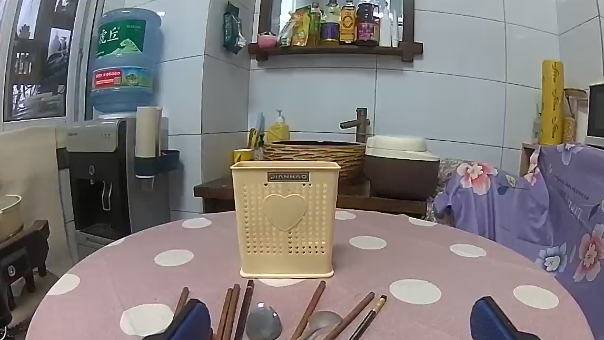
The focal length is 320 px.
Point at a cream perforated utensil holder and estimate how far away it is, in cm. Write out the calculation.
Position in the image: (285, 203)
Opposite edges: (236, 219), (334, 219)
Size in the image = 334 - 236 = 98 px
True size: about 13.2 cm
Depth = focal length * true size / size in the image = 320 * 13.2 / 98 = 43.1 cm
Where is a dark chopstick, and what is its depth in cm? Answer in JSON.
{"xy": [381, 301], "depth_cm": 38.3}
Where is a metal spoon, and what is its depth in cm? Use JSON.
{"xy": [319, 320], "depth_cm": 33.2}
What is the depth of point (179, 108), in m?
1.081
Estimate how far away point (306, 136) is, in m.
1.444
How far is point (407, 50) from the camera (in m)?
1.237
